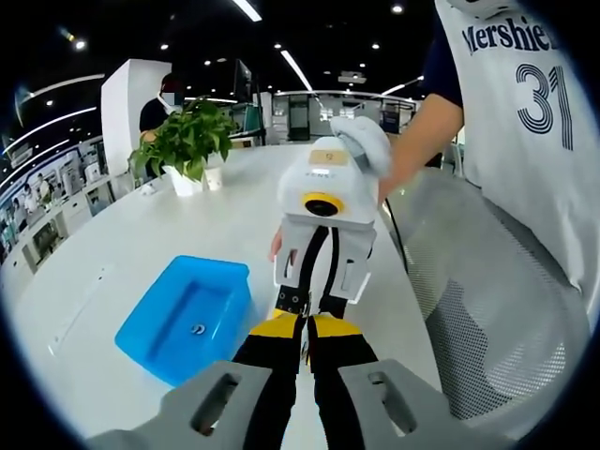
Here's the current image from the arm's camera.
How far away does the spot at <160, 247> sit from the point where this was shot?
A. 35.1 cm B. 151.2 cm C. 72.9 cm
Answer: A.
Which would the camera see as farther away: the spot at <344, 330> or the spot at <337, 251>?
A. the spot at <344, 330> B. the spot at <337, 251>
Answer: B.
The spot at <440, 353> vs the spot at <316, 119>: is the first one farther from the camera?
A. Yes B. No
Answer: B.
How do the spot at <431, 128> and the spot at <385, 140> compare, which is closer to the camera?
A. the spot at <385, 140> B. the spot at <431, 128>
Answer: A.
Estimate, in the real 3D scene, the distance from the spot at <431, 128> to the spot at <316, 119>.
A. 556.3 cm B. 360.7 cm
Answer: A.
